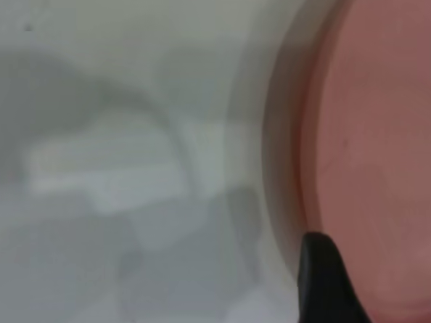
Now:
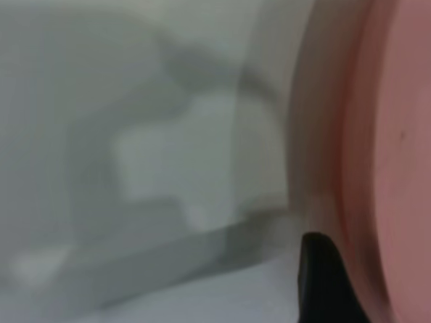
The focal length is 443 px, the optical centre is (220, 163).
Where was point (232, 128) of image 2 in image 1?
[224, 125]
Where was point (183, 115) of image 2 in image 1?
[191, 113]
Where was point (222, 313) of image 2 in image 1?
[213, 259]
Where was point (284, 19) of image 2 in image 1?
[263, 50]
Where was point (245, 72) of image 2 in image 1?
[234, 86]
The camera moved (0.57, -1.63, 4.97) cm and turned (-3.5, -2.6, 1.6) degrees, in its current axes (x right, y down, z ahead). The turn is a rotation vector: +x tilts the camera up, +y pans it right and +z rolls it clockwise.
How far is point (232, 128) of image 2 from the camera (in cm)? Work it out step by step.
Match in image 1: (224, 125)
Lens distortion: small
Without the rotation = (224, 125) rotated by (3.5, 2.6, -1.6) degrees = (243, 97)
Shift in y = 97 - 128 = -31 px
Pixels from centre = 97 - 163 = -66 px
Depth = (focal length * move down - pixels from centre * move ahead) / shift = (443 * (-1.63) - (-66) * 4.97) / (-31) = (-722.09 - (-328.02)) / (-31) = -394.07 / (-31) = 12.7 cm
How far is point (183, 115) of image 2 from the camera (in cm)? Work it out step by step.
Match in image 1: (191, 113)
Lens distortion: small
Without the rotation = (191, 113) rotated by (3.5, 2.6, -1.6) degrees = (209, 86)
Shift in y = 86 - 115 = -29 px
Pixels from centre = 86 - 163 = -77 px
Depth = (focal length * move down - pixels from centre * move ahead) / shift = (443 * (-1.63) - (-77) * 4.97) / (-29) = (-722.09 - (-382.69)) / (-29) = -339.4 / (-29) = 11.7 cm
